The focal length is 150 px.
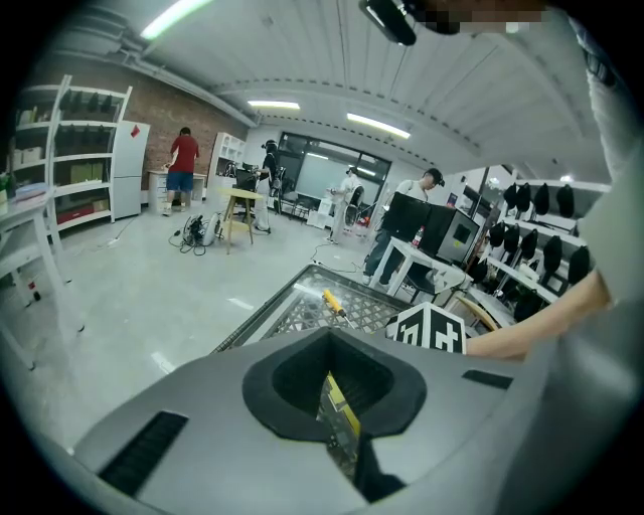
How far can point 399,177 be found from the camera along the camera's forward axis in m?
3.785

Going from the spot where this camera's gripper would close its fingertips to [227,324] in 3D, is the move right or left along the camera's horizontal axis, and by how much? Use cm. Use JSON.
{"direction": "left", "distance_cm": 69.5}

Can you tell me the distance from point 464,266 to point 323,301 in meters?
5.104

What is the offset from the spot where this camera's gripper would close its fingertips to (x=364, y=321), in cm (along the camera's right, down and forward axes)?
(11.4, 15.1, 33.3)

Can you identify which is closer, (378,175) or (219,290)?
(219,290)

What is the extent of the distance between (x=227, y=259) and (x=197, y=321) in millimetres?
884

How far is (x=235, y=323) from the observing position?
94.2cm

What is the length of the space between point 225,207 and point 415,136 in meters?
4.713

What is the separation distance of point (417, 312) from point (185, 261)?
6.230ft

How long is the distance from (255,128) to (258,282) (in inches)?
199.56

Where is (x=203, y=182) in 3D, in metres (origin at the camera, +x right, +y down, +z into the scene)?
(-2.847, -1.721, 2.798)

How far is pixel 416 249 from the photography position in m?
1.347

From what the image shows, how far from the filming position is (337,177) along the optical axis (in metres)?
4.207

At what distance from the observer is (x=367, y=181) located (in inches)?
160.55

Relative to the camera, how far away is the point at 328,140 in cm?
379.1

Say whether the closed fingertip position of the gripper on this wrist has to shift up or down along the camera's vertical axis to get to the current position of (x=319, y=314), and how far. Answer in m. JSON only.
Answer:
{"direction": "down", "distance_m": 0.110}

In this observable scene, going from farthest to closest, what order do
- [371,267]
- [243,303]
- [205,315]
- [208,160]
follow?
[208,160] → [371,267] → [243,303] → [205,315]

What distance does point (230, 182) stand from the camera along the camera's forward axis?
3531 millimetres

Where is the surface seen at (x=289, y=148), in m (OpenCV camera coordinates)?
(-1.110, -3.316, 4.047)

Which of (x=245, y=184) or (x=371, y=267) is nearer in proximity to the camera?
(x=371, y=267)

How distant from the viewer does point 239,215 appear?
2.938 m

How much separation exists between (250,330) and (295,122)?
519.5cm

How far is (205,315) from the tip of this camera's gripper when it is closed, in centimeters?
122.3

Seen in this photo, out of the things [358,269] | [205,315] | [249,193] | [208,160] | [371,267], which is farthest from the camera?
[208,160]

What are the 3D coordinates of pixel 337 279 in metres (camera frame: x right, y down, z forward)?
(0.049, 0.094, 0.602)

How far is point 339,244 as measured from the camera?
130.99 inches

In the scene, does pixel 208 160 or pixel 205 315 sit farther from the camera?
pixel 208 160
